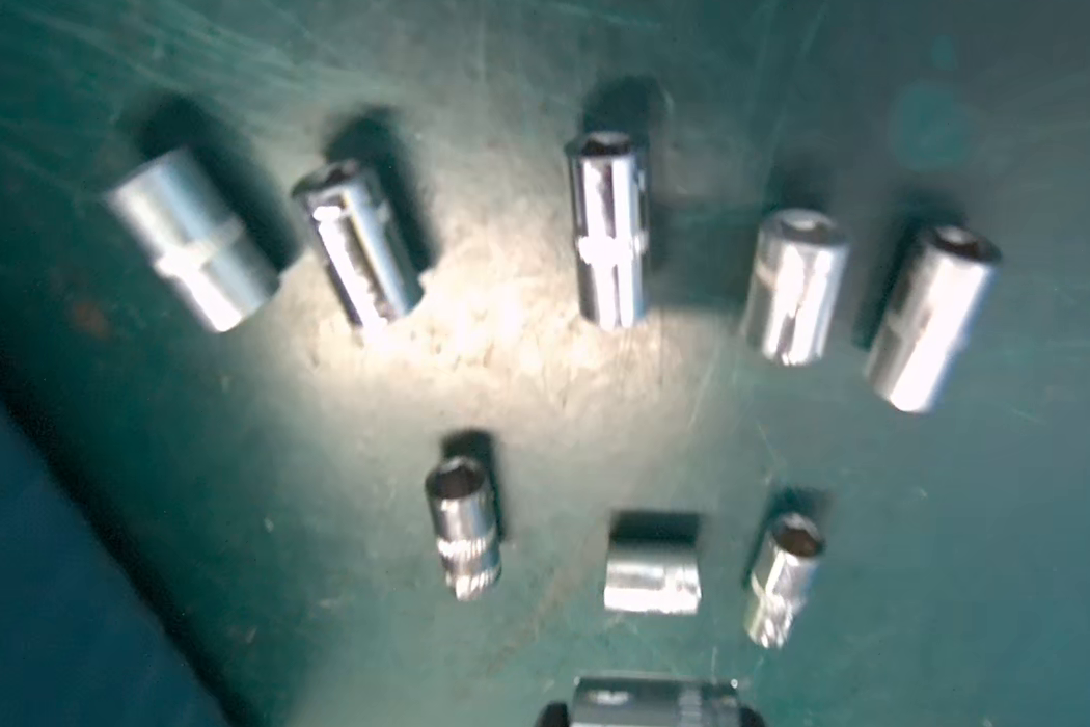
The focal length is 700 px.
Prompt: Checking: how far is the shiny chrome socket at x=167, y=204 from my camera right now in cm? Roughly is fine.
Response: Approximately 10 centimetres.

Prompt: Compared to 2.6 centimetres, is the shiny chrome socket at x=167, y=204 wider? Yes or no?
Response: No

